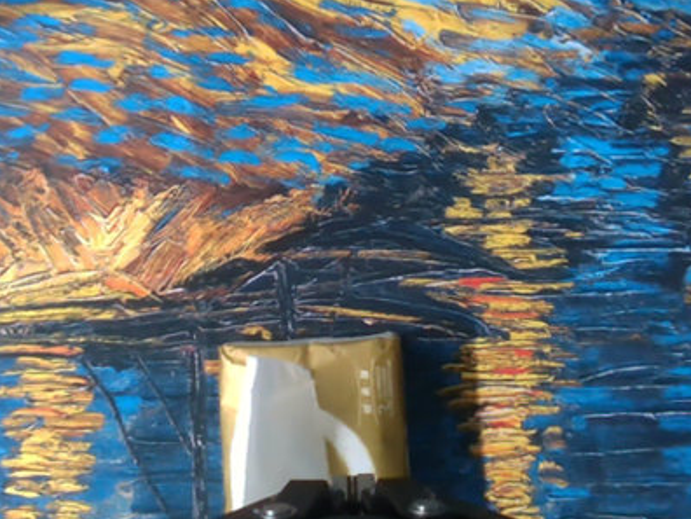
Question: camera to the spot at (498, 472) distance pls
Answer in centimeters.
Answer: about 39 cm

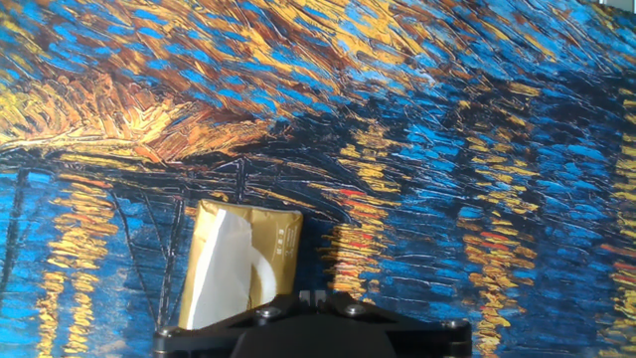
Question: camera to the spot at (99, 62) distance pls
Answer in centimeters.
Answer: about 40 cm

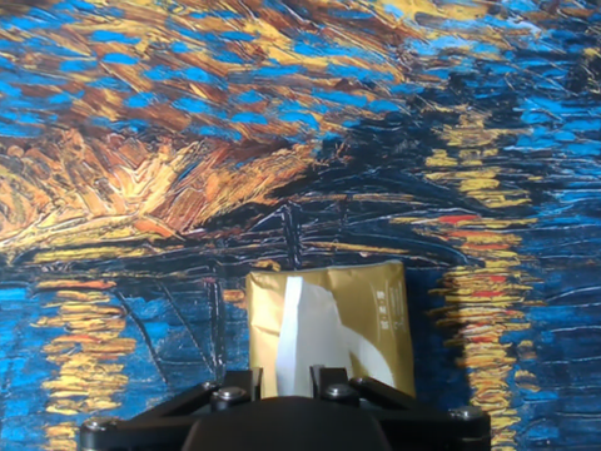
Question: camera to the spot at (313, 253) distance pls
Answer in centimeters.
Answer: about 34 cm

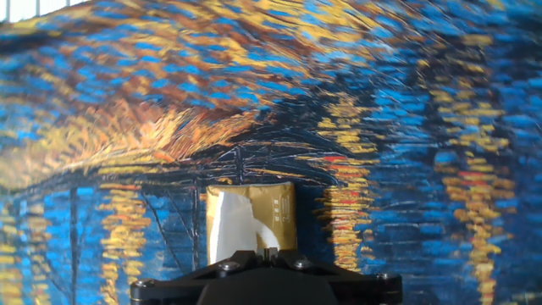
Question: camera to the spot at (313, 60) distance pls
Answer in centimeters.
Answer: about 41 cm

